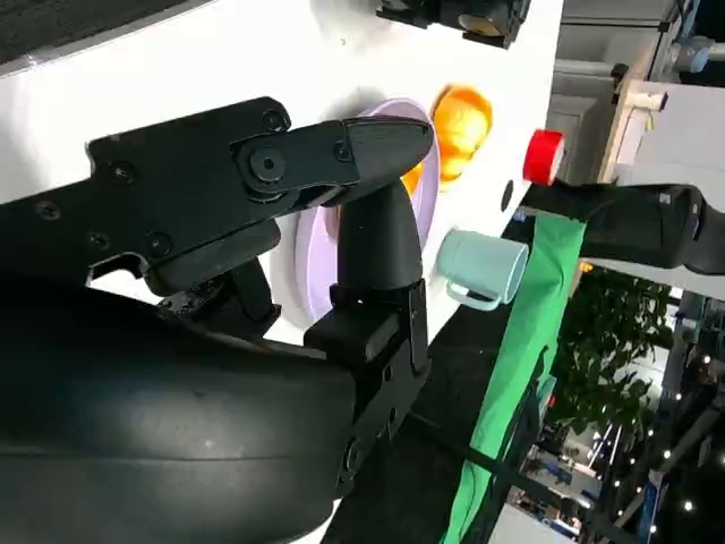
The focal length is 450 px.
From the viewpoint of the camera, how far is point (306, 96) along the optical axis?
278 millimetres

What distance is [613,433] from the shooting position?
4.322 metres

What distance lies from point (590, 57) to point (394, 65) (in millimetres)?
1952

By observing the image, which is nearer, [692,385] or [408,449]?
[408,449]

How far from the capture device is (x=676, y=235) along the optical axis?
49.60 inches

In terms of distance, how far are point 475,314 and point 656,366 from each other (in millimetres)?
4004

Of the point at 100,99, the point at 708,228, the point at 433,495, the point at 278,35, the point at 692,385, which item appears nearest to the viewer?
the point at 100,99

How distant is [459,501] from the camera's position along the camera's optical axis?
0.813 meters

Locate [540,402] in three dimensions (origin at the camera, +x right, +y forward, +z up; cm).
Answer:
(57.6, 142.9, -41.1)

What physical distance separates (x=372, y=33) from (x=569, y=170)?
1991 mm

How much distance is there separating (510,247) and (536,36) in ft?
1.074

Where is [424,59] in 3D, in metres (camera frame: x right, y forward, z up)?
(0.054, 0.385, 0.189)

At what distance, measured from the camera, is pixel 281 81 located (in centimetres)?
25.7

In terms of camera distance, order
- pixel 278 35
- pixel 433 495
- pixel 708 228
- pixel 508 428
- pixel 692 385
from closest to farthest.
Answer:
pixel 278 35
pixel 433 495
pixel 508 428
pixel 708 228
pixel 692 385

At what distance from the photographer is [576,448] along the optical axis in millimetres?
4530

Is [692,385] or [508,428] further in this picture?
[692,385]

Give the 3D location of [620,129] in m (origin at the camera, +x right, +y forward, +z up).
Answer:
(1.028, 1.757, 0.585)

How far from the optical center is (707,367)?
442.3cm

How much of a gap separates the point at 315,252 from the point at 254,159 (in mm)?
250

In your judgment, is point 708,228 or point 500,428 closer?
point 500,428

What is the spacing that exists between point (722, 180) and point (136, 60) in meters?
2.346

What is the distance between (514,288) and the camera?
573 mm

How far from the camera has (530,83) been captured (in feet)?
2.218
